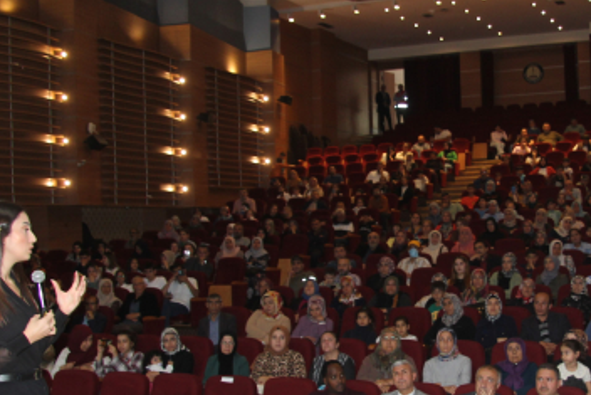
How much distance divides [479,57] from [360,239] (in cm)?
1207

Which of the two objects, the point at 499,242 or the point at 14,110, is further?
the point at 14,110

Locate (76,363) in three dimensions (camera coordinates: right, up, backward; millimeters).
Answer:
(-1599, -1233, -6721)

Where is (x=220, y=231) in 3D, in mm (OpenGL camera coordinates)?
(-942, -437, -11525)

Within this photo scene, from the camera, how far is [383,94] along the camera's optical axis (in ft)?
67.7

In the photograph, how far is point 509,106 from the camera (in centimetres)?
1938

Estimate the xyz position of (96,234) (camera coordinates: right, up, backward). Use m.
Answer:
(-2.70, -0.52, -12.54)

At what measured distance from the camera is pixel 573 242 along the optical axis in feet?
27.6

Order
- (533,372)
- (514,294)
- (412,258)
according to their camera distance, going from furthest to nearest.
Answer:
1. (412,258)
2. (514,294)
3. (533,372)

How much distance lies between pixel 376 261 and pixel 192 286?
188 centimetres

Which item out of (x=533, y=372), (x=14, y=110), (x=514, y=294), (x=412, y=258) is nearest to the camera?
(x=533, y=372)

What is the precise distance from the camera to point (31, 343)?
2.39 metres

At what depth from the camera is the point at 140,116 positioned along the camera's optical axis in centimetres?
1259

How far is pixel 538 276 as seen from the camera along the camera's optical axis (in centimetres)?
759

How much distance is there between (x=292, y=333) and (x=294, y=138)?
10253mm

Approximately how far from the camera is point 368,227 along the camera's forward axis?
1037cm

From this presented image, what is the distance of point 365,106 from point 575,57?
5034 millimetres

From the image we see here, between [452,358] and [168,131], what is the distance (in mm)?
8584

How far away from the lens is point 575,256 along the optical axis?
7.99 meters

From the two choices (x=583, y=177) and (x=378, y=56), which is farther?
(x=378, y=56)

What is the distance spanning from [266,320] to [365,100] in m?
13.9

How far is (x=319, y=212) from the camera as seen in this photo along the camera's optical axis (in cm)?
1116
